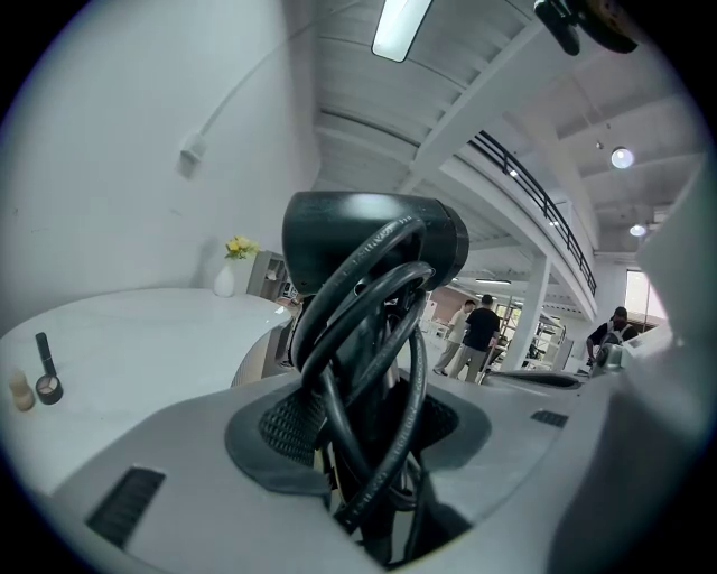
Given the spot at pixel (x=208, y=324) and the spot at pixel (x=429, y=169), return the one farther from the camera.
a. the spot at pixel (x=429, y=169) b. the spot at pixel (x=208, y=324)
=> a
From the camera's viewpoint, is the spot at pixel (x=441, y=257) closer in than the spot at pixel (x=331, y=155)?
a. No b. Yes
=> b
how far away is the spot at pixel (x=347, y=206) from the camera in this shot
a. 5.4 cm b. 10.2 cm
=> b
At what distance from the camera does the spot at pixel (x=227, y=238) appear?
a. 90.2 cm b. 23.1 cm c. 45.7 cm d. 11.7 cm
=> a
